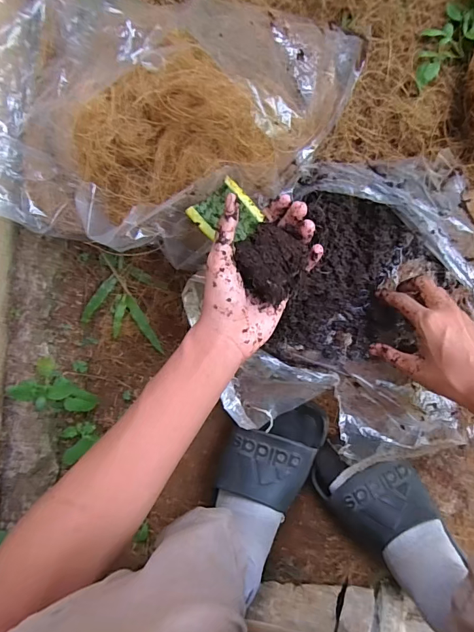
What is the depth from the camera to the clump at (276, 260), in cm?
38.0
